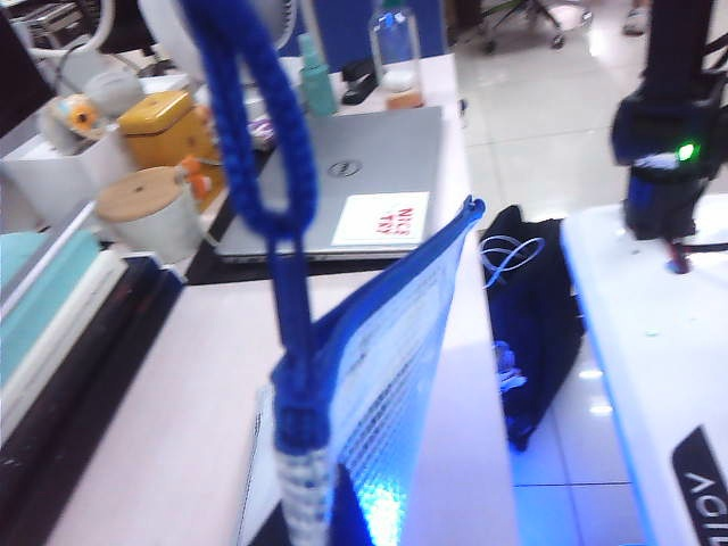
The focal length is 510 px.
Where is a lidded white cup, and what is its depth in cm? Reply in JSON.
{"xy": [154, 209], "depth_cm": 54.0}
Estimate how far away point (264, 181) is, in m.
0.647
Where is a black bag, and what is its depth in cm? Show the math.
Pixel: (540, 308)
Edges: (519, 207), (549, 406)
Apparent span = √((549 − 519)² + (406 − 207)²) = 201 px
Real span ≈ 44.8 cm
Depth = focal length × real span ÷ apparent span = 510 × 44.8 ÷ 201 = 113.7 cm
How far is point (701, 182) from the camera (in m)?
0.405
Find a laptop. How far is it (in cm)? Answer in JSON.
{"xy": [354, 171], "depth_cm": 62.6}
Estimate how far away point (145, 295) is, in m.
0.503
